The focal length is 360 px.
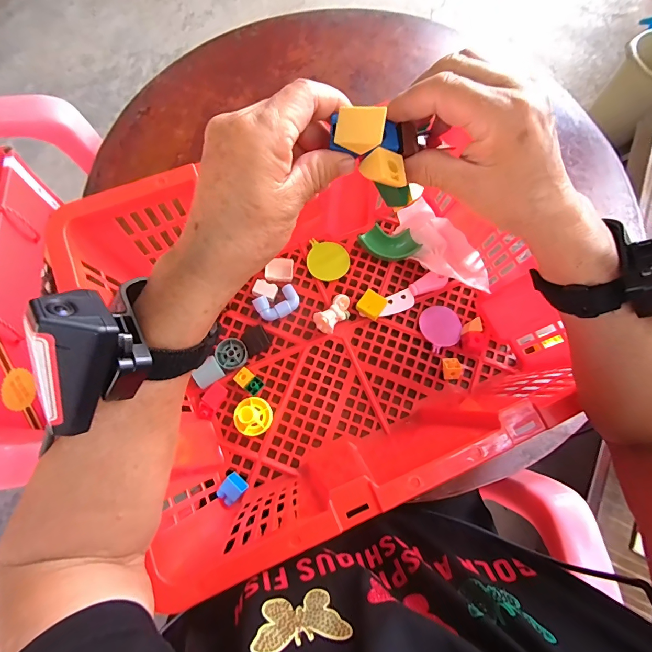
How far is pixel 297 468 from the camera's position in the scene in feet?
1.385

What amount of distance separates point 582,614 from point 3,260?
2.143ft

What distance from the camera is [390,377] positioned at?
0.455 meters

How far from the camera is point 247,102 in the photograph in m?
0.585

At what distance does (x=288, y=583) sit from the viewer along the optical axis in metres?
0.252

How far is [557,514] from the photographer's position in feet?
1.293

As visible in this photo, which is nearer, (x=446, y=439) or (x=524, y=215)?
(x=524, y=215)

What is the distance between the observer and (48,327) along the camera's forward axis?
0.494ft

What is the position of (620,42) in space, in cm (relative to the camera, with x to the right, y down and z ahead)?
(103.8, -99.9, 127.2)

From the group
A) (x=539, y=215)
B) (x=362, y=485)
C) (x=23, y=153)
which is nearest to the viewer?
(x=539, y=215)

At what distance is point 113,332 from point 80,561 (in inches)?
5.70

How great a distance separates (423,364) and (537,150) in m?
0.304

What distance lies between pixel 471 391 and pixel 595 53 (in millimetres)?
1529

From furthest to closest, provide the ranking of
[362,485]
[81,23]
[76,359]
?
1. [81,23]
2. [362,485]
3. [76,359]

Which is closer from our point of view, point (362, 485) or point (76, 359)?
point (76, 359)

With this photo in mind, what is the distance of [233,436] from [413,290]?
11.60 inches

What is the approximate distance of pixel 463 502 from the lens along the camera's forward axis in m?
0.466

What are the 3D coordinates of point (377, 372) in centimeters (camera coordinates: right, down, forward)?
(6.5, 5.8, 45.6)

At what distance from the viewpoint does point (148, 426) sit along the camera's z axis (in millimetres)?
212

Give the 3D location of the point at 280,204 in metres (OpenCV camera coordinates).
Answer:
(-0.024, -0.065, 0.193)

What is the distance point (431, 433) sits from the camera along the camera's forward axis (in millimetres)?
437

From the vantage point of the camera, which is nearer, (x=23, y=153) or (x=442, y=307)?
(x=442, y=307)

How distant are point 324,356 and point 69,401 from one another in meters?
0.314
